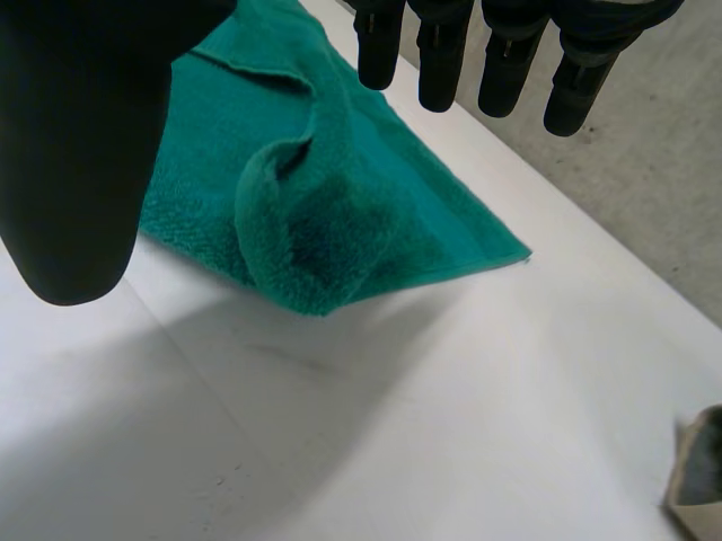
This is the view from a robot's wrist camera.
The distance between the camera and the spot at (360, 418) comes out to 17.5 centimeters.
The distance between the camera and the spot at (660, 295) comes out to 48.9 centimeters.
From the spot at (613, 213) to the spot at (660, 295) it is 12.1 centimeters.
Ranking the spot at (366, 407) and the spot at (613, 213) by depth, the farther comes out as the spot at (613, 213).
The distance between the camera and the spot at (510, 397) comes out to 23.1 centimeters.
Between the spot at (102, 521) and the spot at (507, 424), the one that lies farther from the camera is the spot at (507, 424).
